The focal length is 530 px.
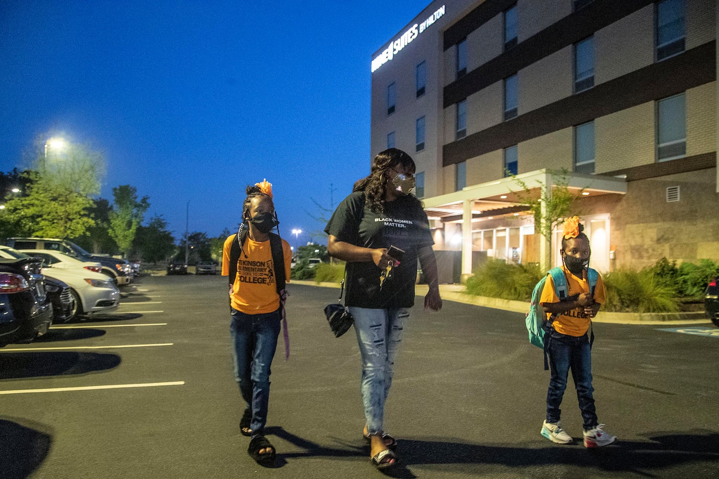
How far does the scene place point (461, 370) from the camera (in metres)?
6.35

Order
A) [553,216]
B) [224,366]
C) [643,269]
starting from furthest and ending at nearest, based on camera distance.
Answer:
[553,216]
[643,269]
[224,366]

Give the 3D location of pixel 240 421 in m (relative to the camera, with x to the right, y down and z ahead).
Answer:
(-0.92, 1.42, 4.12)

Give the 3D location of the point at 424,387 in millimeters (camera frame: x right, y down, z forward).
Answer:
(673, 1538, 5480)

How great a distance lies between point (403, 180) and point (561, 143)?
20.1 m

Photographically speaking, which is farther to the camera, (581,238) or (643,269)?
(643,269)

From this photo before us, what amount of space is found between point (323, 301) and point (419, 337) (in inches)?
309

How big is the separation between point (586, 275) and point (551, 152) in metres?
19.9

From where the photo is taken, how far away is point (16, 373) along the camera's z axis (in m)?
6.08

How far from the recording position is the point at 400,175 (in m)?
3.70

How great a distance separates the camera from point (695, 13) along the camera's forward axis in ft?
54.6

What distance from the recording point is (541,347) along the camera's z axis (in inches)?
155

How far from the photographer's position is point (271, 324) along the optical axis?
3781 mm

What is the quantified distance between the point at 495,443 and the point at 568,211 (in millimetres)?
14634

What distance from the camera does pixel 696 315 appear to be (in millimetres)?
12047

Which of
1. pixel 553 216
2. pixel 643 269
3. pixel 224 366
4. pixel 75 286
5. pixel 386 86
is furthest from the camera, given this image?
pixel 386 86

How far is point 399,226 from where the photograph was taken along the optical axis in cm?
369

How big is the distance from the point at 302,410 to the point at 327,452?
3.47ft

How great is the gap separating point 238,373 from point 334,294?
49.9 feet

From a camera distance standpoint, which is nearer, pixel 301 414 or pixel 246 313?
pixel 246 313

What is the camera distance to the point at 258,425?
362 cm

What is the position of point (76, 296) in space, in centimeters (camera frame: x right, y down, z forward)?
(-550, 110, 1027)

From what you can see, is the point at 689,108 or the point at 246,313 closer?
the point at 246,313
